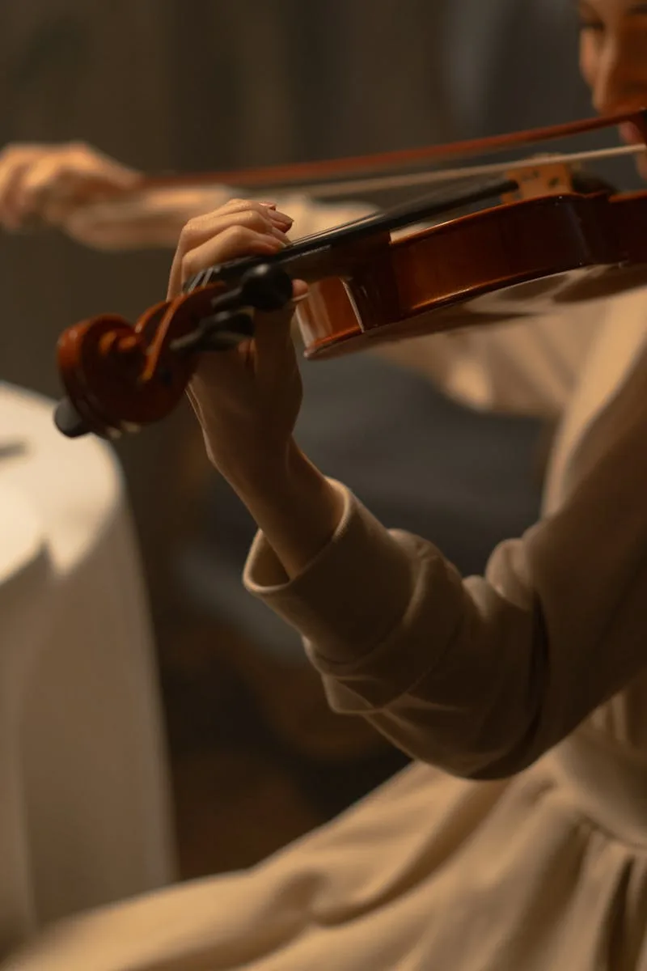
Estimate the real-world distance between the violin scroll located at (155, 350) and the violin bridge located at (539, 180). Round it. 0.36 metres
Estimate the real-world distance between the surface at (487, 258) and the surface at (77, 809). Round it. 0.59 metres
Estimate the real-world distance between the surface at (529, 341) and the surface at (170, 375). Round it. 0.80 metres
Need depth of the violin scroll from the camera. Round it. 0.77 metres
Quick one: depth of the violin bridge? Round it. 1.04 metres
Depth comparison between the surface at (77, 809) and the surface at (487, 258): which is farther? the surface at (77, 809)
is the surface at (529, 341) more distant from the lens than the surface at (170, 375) yes
